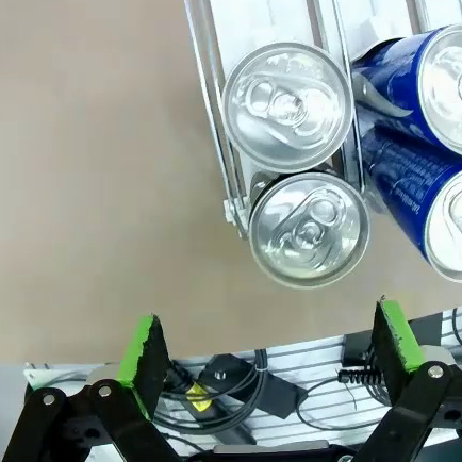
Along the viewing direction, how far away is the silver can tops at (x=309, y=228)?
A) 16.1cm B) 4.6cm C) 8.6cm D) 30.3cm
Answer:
A
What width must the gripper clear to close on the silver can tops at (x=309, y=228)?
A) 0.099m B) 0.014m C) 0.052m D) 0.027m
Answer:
C
